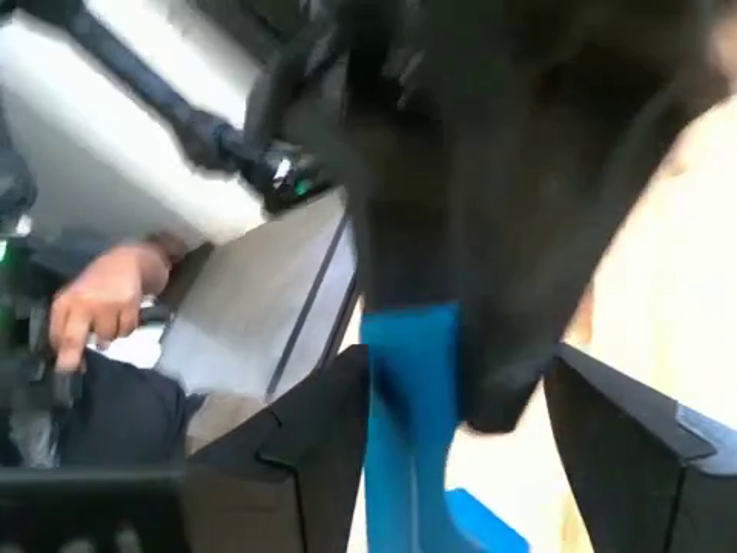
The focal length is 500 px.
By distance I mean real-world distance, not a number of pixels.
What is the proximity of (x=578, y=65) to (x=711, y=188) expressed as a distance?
26.4cm

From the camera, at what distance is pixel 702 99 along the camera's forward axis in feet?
0.27

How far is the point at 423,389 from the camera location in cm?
9.6

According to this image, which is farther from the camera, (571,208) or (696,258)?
(696,258)

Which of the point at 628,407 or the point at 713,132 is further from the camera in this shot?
the point at 713,132

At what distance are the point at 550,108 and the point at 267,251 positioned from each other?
3.25m

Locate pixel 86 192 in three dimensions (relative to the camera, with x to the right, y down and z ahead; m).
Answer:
(-1.927, -0.577, 3.607)

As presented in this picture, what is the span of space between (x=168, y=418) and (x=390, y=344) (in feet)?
2.30

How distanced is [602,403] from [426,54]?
0.210 feet

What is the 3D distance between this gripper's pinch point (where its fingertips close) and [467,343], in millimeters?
18

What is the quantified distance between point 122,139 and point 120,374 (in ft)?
9.81

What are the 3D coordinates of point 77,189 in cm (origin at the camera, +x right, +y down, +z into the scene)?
(-197.8, -59.5, 358.9)

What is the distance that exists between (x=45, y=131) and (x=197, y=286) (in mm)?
1333

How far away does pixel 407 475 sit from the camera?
9.9 centimetres

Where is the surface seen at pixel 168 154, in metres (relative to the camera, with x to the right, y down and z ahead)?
(-1.285, -0.791, 3.349)

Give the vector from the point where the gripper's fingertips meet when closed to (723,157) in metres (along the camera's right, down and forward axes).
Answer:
(0.196, -0.092, 0.175)

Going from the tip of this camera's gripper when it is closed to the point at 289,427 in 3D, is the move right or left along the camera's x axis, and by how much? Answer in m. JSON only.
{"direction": "left", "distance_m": 0.032}

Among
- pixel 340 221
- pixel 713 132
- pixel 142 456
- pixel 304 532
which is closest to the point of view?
pixel 304 532

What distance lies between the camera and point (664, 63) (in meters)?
0.07

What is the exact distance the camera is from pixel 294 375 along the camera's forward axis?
6.995ft

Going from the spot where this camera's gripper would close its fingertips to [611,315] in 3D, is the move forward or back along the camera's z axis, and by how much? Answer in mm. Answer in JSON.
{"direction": "forward", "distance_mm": 166}

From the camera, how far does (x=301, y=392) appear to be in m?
0.08

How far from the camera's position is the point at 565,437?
0.295 feet

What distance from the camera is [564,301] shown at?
0.09m

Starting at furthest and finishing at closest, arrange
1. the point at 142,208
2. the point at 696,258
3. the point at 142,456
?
the point at 142,208
the point at 142,456
the point at 696,258

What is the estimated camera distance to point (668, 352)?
0.24 metres

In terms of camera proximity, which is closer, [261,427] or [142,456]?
[261,427]
